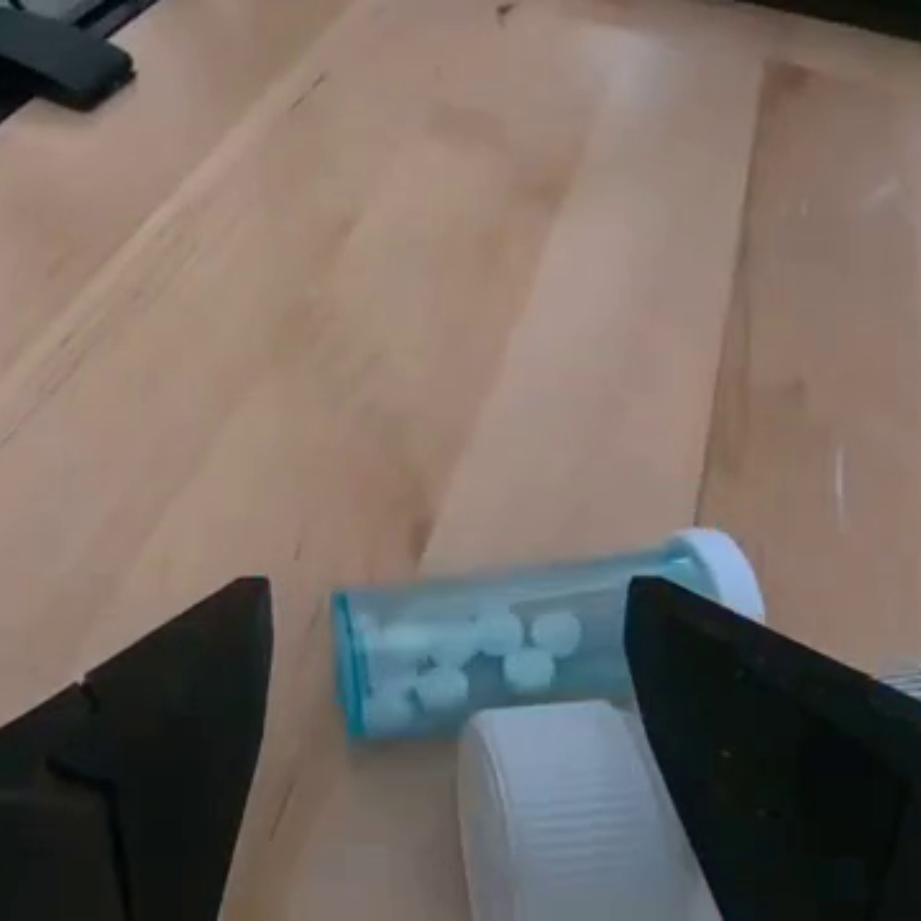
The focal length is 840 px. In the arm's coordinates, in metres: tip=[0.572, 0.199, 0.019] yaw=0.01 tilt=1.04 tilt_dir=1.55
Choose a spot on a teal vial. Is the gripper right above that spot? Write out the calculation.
Teal vial: pixel (512, 648)
Spot straight below the gripper: (448, 643)
Offset right in the image ~ 0.009 m
Offset up in the image ~ 0.000 m
Image right, in the arm's axes = (cos(yaw), sin(yaw)) = (cos(0.01), sin(0.01)) = (1.000, 0.010)
Image up, in the arm's axes = (-sin(yaw), cos(yaw)) = (-0.010, 1.000)
Move = offset right * image right + offset up * image up = 0.009 * (1.000, 0.010) + 0.000 * (-0.010, 1.000) = (0.009, 0.000) m
New position = tip + move = (0.572, 0.199) + (0.009, 0.000) = (0.581, 0.199) m
Distance to move = sqrt(0.009**2 + 0.000**2) = 0.009 m
Lined up (within 0.02 m)? 0.009 < 0.02, so yes
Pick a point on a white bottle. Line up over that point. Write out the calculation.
White bottle: pixel (574, 817)
Spot straight below the gripper: (448, 643)
Offset right in the image ~ 0.013 m
Offset up in the image ~ -0.026 m
Image right, in the arm's axes = (cos(yaw), sin(yaw)) = (cos(0.01), sin(0.01)) = (1.000, 0.010)
Image up, in the arm's axes = (-sin(yaw), cos(yaw)) = (-0.010, 1.000)
Move = offset right * image right + offset up * image up = 0.013 * (1.000, 0.010) + (-0.026) * (-0.010, 1.000) = (0.013, -0.026) m
New position = tip + move = (0.572, 0.199) + (0.013, -0.026) = (0.585, 0.173) m
Distance to move = sqrt(0.013**2 + (-0.026)**2) = 0.029 m
Lined up before moving (within 0.02 m)? 0.029 >= 0.02, so no
